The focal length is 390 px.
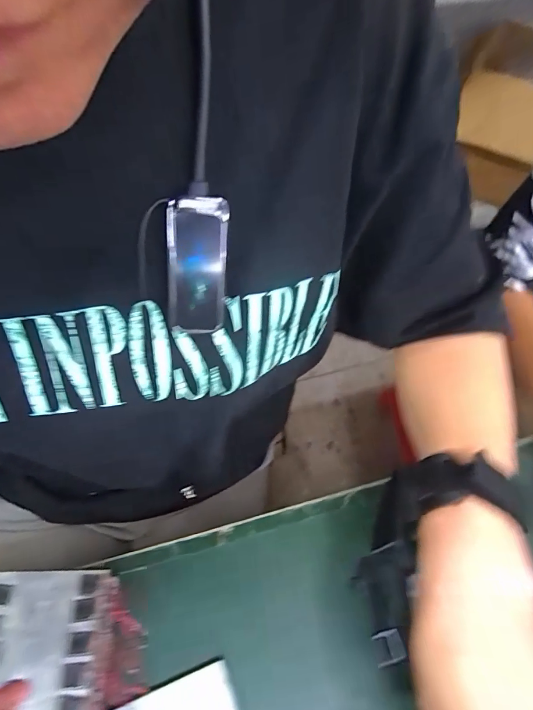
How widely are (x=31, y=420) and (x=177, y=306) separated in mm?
107

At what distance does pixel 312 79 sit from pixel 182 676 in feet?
1.168

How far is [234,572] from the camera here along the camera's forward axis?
295 millimetres

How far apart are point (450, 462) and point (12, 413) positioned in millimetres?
255

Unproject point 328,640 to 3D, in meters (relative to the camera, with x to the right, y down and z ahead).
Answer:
(0.043, 0.201, 0.268)

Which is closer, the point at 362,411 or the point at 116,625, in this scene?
the point at 116,625

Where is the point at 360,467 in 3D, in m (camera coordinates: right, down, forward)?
(0.251, 0.306, 1.056)

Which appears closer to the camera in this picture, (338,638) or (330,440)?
(338,638)

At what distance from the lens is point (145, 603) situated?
0.274 metres

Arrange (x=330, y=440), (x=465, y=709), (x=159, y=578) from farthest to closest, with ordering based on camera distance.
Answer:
(x=330, y=440) → (x=159, y=578) → (x=465, y=709)

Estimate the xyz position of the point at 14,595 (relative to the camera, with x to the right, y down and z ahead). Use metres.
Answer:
(-0.172, 0.164, 0.249)

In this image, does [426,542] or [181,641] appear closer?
[426,542]

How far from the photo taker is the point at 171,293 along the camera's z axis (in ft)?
0.639

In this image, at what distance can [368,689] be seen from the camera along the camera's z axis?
25.5cm

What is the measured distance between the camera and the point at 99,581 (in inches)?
9.93

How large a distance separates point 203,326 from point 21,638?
23.5 cm

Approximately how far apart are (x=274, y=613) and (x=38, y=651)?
0.516 ft

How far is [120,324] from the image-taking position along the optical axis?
20.4 cm

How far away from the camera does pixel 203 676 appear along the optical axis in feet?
0.815

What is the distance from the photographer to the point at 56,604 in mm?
246

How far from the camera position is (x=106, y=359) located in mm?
211

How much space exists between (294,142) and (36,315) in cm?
15.0

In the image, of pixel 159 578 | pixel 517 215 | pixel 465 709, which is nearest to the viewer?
pixel 465 709
